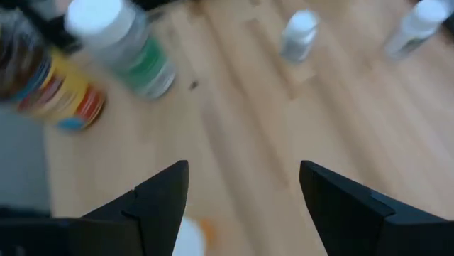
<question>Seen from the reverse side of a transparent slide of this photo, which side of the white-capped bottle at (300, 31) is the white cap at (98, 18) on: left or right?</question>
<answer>right</answer>
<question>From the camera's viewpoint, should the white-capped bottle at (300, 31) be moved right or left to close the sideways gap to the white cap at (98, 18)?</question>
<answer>left</answer>
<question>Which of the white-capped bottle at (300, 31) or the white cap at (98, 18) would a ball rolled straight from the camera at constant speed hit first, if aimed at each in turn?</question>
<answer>the white cap</answer>
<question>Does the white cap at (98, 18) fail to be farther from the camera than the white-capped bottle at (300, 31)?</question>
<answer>yes</answer>
